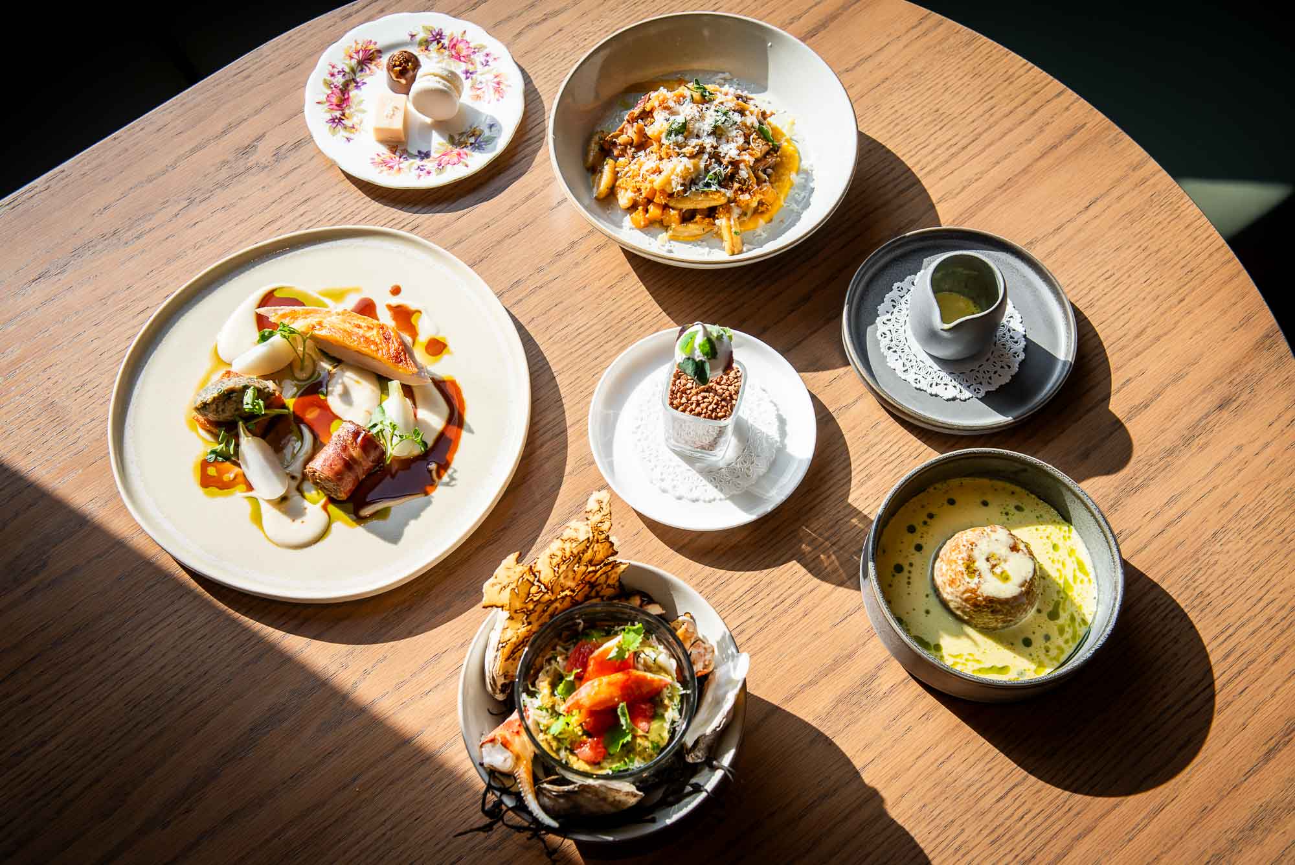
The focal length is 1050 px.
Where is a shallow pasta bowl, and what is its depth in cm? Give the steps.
Pixel: (712, 56)
Edges: (554, 102), (857, 141)
Span in the image = √((857 − 554)² + (141 − 102)²) = 305 px
True span ≈ 22.0 cm
Distance = focal length × true span / span in the image = 1050 × 22.0 / 305 = 75.7 cm
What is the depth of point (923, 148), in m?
0.76
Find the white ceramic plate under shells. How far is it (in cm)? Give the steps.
Pixel: (342, 549)
Edges: (116, 483), (520, 351)
Span in the image = √((520 − 116)² + (483 − 351)²) = 425 px
True span ≈ 28.0 cm
Distance = focal length × true span / span in the image = 1050 × 28.0 / 425 = 69.2 cm
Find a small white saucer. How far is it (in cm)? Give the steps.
Pixel: (630, 466)
Edges: (589, 427), (812, 446)
Span in the image = √((812 − 589)² + (446 − 427)²) = 224 px
True span ≈ 14.4 cm
Distance = focal length × true span / span in the image = 1050 × 14.4 / 224 = 67.5 cm
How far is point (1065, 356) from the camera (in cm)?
67.6
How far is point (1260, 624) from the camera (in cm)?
63.3
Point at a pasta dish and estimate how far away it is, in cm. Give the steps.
Pixel: (694, 163)
Edges: (585, 153), (795, 171)
Span in the image = √((795 − 585)² + (171 − 153)²) = 211 px
True span ≈ 14.6 cm
Distance = focal length × true span / span in the image = 1050 × 14.6 / 211 = 72.7 cm
